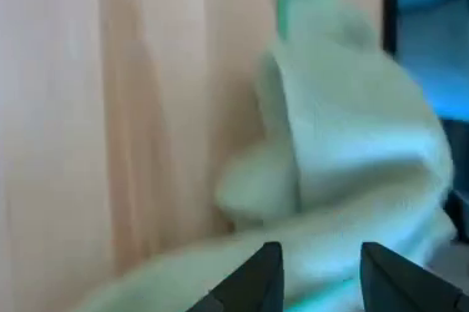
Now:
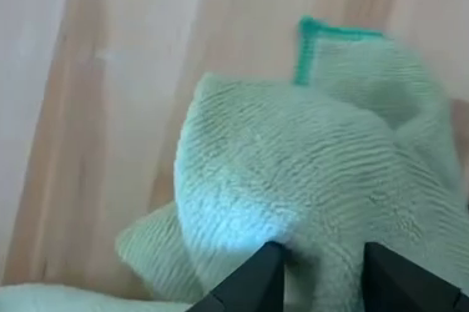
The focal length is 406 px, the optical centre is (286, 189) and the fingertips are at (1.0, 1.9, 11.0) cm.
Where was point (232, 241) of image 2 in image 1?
[361, 152]
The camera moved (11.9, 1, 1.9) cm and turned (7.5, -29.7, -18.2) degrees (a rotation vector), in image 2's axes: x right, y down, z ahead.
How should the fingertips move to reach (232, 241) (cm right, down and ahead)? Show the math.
In image 1: (361, 152)
Lens distortion: small
Corrected for the turn = (361, 152) rotated by (-7.5, 29.7, 18.2) degrees = (626, 276)
Parallax in x = 626 − 232 = 394 px
Pixels from centre = 626 − 286 = 340 px
Depth = (focal length × move right − pixels from centre × move ahead) ÷ parallax = (406 × 11.9 − 340 × 1.9) ÷ 394 = (4831.4 − 646) ÷ 394 = 4185.4 ÷ 394 = 10.6 cm
Right of the camera = (x − centre x) × depth ÷ focal length = (232 − 286) × 10.6 ÷ 406 = -1.4 cm
Down from the camera = (y − centre y) × depth ÷ focal length = (241 − 189) × 10.6 ÷ 406 = 1.4 cm
Offset = (right, down, depth) − fingertips = (-1.4, 1.4, 10.6) − (1.0, 1.9, 11.0) = (-2.4, -0.5, -0.4) cm
Between the fingers? maybe
